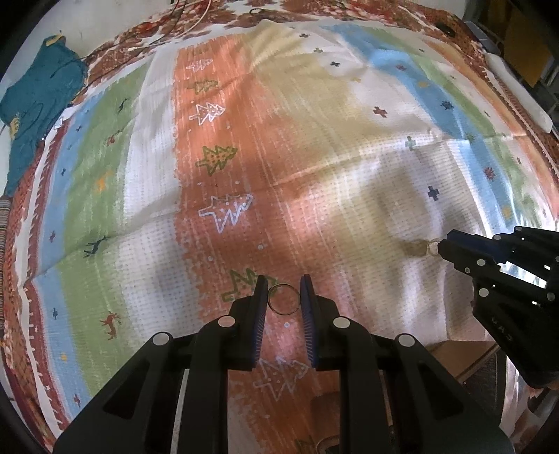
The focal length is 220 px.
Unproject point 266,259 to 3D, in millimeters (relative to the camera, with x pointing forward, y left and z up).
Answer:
(159, 13, -22)

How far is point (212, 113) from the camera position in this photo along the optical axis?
0.208m

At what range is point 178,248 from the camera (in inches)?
6.02

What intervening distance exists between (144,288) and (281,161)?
16.0cm

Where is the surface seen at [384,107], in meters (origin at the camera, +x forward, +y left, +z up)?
(0.206, -0.121, 0.148)

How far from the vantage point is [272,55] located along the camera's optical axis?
0.249m

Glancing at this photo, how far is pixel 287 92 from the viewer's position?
216mm

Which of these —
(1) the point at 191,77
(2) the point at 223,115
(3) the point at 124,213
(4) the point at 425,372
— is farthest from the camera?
(1) the point at 191,77

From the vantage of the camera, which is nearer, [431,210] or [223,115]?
[431,210]

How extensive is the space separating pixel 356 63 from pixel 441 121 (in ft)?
0.509

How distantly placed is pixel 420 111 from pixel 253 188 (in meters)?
0.241

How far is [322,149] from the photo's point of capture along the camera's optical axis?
0.184 metres

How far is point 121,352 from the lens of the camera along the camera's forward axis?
0.413ft

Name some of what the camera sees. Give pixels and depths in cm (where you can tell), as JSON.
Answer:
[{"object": "thin gold ring", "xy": [283, 300]}, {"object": "striped cloth", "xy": [314, 146], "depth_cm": 18.5}]

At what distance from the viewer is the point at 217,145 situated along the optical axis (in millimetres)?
195

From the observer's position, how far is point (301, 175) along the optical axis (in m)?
0.175

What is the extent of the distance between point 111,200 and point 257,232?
6.56 inches

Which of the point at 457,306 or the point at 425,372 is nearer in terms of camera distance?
the point at 425,372
